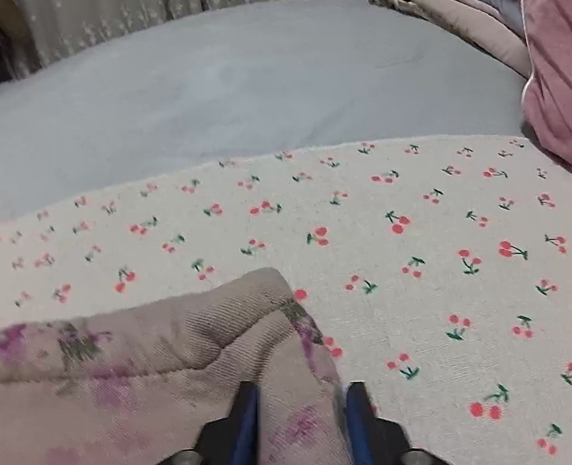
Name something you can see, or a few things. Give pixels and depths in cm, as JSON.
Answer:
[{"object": "garment", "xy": [164, 351], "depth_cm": 13.5}, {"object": "grey bedsheet", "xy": [217, 84], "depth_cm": 36.3}]

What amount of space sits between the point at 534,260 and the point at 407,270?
0.243ft

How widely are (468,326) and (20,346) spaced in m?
0.211

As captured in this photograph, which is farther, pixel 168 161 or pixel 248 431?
pixel 168 161

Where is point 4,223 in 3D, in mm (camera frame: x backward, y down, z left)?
(-250, -22, 254)

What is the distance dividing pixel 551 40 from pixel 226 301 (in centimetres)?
30.8

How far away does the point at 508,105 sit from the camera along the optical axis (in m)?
0.291

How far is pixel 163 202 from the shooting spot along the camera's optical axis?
220mm

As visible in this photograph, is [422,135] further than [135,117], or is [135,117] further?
[135,117]

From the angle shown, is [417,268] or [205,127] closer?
[417,268]

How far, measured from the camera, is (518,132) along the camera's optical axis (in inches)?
9.92

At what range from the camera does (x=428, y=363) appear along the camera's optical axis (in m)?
0.125

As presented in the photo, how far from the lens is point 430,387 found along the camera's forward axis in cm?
11.8

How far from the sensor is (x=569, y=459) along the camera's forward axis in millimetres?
84

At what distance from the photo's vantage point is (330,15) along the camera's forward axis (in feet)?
2.007

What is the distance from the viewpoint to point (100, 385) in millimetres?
128

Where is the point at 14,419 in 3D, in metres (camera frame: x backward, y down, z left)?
(-0.114, 0.078, 0.130)

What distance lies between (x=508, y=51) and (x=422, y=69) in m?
0.160
